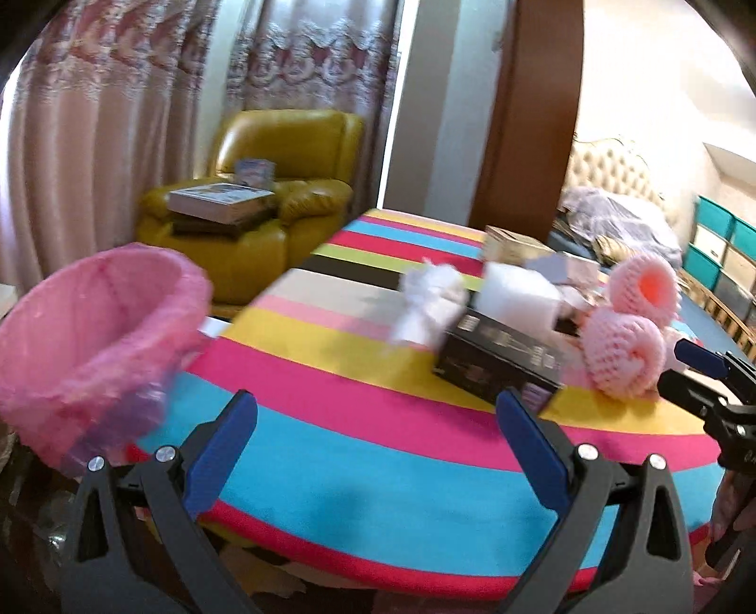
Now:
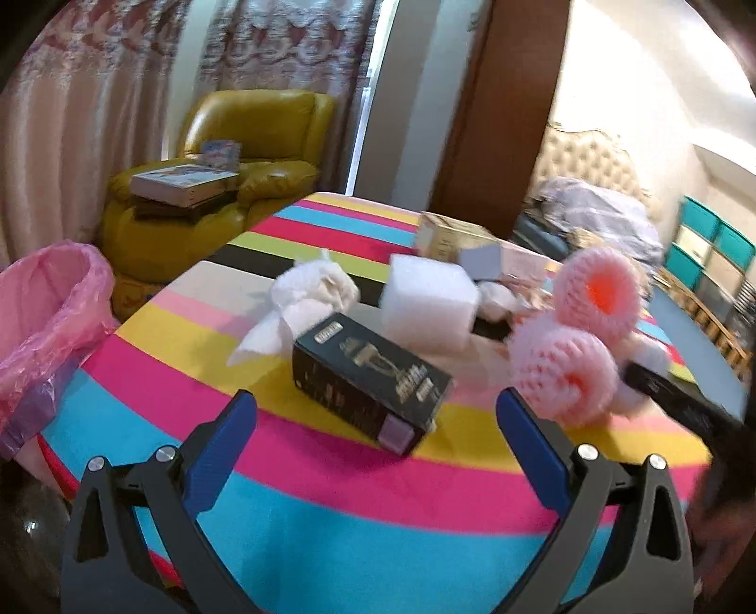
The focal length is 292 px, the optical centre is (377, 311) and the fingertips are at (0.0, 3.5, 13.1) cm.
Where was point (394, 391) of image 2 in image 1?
[531, 363]
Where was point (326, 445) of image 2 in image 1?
[472, 418]
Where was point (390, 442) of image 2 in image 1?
[524, 408]
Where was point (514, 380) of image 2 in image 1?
[591, 360]
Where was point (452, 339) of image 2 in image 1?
[538, 332]
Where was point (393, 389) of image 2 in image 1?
[530, 362]
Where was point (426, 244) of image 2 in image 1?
[496, 256]
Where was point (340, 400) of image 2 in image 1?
[487, 376]
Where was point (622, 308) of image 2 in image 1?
[664, 300]
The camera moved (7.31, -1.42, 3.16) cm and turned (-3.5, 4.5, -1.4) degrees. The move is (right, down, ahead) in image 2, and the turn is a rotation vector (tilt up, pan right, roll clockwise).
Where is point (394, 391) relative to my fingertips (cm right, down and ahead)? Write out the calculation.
Same point in image 1: (531, 363)
Lens distortion: too large to triangulate
Depth by eye ≈ 13.6 cm
Right of the camera ≈ 0.8 cm
Down from the camera ≈ 3.9 cm
Offset = (right, down, depth) − fingertips = (0.8, 3.9, 13.6) − (0.0, 3.5, 13.1) = (0.8, 0.4, 0.5) cm
Between the fingers? yes
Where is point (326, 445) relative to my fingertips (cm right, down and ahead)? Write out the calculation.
Same point in image 1: (472, 418)
Lens distortion: too large to triangulate
Depth by eye ≈ 14.4 cm
Right of the camera ≈ -2.8 cm
Down from the camera ≈ 7.2 cm
Offset = (right, down, depth) − fingertips = (-2.8, 7.2, 14.4) − (0.0, 3.5, 13.1) = (-2.8, 3.7, 1.3) cm
Between the fingers? no
